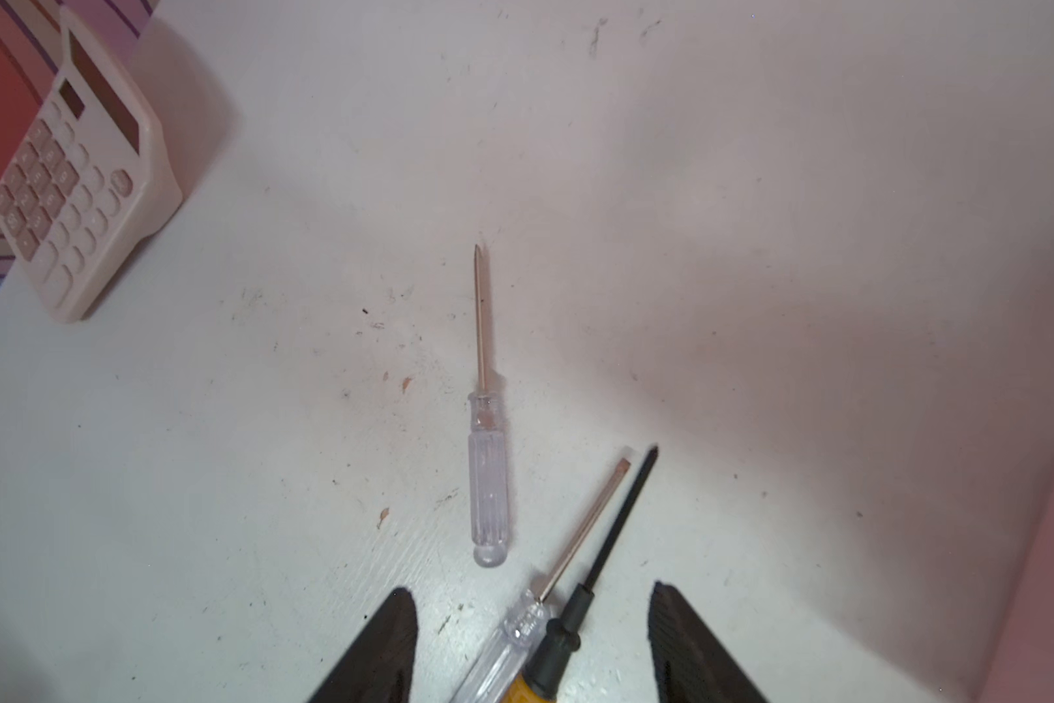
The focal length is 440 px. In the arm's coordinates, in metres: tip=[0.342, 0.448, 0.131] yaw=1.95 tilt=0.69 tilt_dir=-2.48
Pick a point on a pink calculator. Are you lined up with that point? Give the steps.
Pink calculator: pixel (79, 195)
Where the gripper would land if lowered vertically: (574, 525)
Error right in the picture ≈ -0.298 m
Error up in the picture ≈ 0.177 m
Picture right, in the arm's axes = (cos(yaw), sin(yaw)) = (cos(1.95), sin(1.95)) = (-0.370, 0.929)
Picture up, in the arm's axes = (-sin(yaw), cos(yaw)) = (-0.929, -0.370)
Move = error right × picture right + error up × picture up = -0.298 × (-0.370, 0.929) + 0.177 × (-0.929, -0.370) = (-0.054, -0.342) m
New position = tip + move = (0.342, 0.448) + (-0.054, -0.342) = (0.288, 0.106) m
Length of the move = √((-0.054)² + (-0.342)²) = 0.346 m
Lined up (within 0.02 m)? 0.346 ≥ 0.02, so no
